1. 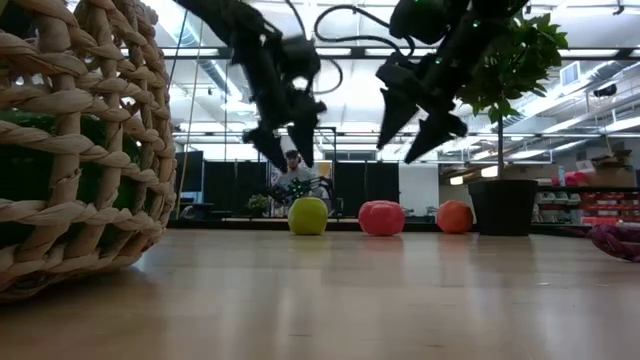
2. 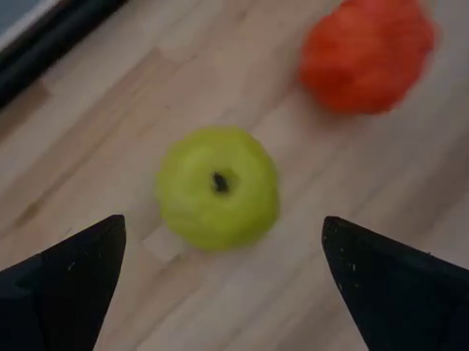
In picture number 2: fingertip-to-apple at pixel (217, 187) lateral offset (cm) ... left: 0.2
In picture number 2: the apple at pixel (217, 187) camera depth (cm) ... 15.9
